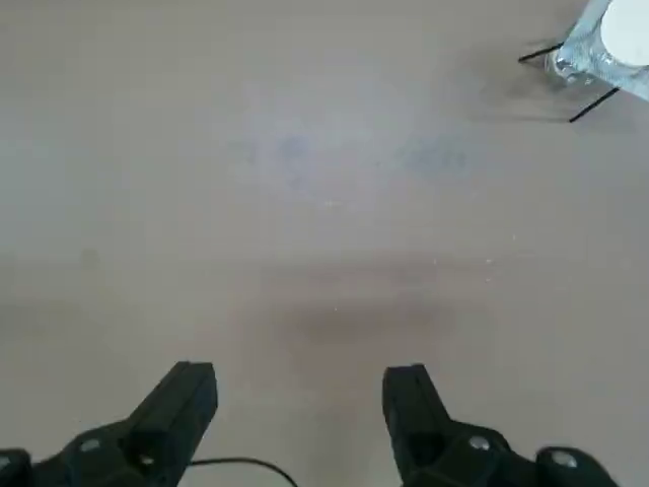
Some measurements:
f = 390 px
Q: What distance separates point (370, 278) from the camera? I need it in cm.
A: 60.1 cm
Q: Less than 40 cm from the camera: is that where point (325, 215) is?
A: No
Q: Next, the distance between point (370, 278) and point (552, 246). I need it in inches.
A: 10.8 in
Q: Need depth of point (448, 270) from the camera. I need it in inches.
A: 23.4 in
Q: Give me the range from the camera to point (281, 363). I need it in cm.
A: 62.6 cm
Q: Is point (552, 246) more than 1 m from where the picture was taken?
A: No
